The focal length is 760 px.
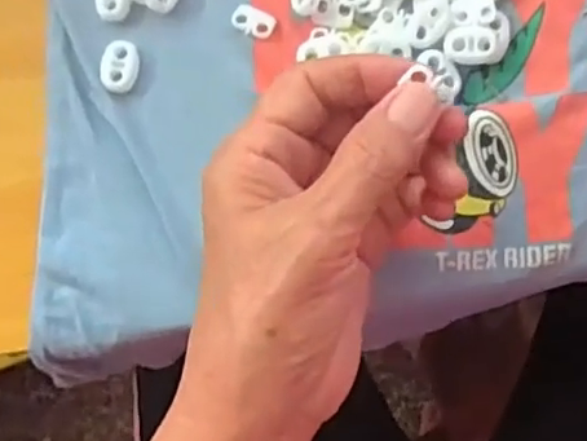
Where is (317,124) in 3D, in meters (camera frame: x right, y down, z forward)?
(0.009, -0.033, 0.264)

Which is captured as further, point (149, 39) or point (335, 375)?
point (149, 39)

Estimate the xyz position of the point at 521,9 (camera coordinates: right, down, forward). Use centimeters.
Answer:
(10.0, -9.1, 32.7)

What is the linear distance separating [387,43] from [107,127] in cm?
12.5

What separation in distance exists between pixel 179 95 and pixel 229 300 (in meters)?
0.133

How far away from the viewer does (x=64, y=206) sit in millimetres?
333

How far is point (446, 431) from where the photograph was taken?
2.411ft

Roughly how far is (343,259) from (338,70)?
6.9cm

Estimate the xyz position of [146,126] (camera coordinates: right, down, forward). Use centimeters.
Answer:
(-6.3, -4.0, 33.4)

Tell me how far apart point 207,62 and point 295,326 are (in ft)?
0.509

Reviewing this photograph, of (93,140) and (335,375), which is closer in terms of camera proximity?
(335,375)

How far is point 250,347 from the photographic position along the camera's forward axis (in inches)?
9.02

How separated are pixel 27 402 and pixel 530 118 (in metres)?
0.733

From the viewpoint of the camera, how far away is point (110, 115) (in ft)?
1.096

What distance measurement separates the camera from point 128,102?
0.336 meters

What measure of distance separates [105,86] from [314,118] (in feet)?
0.376

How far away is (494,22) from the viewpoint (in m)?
0.321

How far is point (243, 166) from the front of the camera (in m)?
0.250

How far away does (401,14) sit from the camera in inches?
12.86

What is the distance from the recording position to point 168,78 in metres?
0.339
